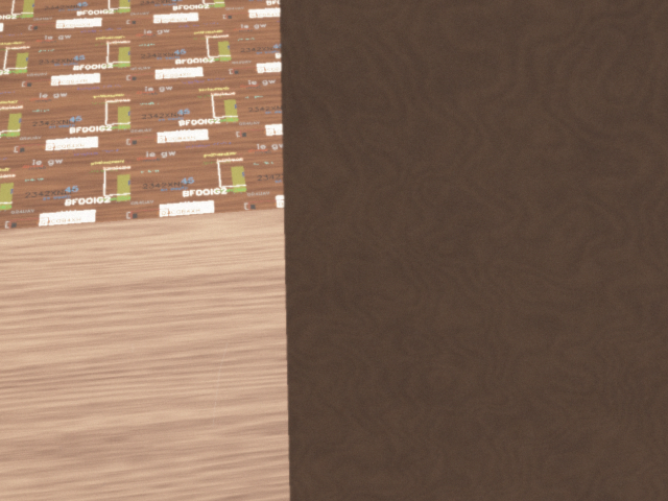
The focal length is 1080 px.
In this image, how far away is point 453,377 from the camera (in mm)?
330

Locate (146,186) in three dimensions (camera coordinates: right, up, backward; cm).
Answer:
(-34.9, 12.0, -201.9)

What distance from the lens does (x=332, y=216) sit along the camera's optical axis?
29.5 cm

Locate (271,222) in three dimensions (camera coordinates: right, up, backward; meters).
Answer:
(-0.045, 0.020, -0.785)

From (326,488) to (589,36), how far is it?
208 mm

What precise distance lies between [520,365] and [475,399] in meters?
0.02

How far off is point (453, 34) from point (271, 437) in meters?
0.44

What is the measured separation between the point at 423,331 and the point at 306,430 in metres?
0.07

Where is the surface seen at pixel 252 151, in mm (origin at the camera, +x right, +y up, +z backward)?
(-159, 191, -2096)

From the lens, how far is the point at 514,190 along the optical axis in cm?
27.5

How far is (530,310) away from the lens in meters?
0.30

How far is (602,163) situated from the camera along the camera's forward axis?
26.3cm

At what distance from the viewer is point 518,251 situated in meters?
0.29

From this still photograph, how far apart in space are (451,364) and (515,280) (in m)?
0.04

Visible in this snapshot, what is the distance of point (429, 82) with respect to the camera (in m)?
0.26

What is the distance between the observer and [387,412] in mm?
349

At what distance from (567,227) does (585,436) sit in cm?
8.8

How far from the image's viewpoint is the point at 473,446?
35.2cm
